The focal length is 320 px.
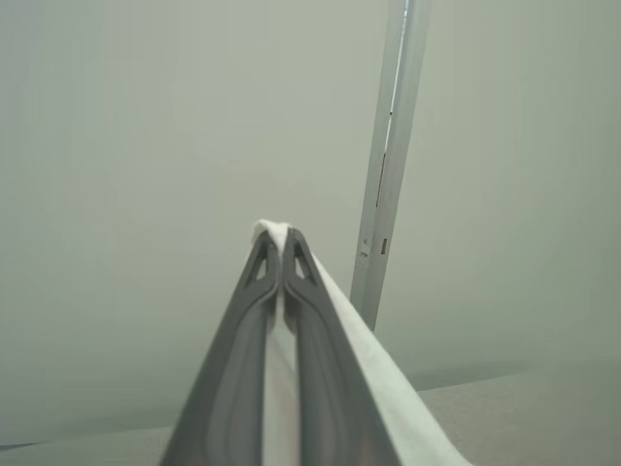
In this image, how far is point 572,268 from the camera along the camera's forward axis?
2.840 ft

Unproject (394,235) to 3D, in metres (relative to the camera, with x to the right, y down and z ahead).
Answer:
(0.174, 0.005, 0.684)

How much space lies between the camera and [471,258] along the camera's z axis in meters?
0.76

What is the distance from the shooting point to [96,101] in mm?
424

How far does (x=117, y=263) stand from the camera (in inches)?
20.25

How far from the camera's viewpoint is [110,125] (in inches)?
17.43

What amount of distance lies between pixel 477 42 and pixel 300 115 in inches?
13.87

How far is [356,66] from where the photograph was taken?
21.38 inches

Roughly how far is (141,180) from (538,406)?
691 millimetres

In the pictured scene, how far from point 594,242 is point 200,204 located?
3.146ft

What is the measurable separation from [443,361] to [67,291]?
33.97 inches

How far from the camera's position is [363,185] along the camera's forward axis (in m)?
0.63

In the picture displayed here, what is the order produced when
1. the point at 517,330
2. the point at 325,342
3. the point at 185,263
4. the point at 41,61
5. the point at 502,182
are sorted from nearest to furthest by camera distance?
the point at 325,342
the point at 41,61
the point at 185,263
the point at 502,182
the point at 517,330

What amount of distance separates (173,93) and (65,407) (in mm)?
643

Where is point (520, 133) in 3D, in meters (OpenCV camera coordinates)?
(0.426, -0.204, 0.682)

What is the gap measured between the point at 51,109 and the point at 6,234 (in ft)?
0.72

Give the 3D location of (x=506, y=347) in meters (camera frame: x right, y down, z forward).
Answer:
(0.512, 0.300, 0.893)

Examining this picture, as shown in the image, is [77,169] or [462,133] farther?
[462,133]

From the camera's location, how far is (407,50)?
0.56 metres

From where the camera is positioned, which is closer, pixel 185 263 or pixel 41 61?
pixel 41 61

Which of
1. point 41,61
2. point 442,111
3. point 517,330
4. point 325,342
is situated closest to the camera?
point 325,342

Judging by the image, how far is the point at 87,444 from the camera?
1.036 feet

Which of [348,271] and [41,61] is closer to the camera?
[41,61]
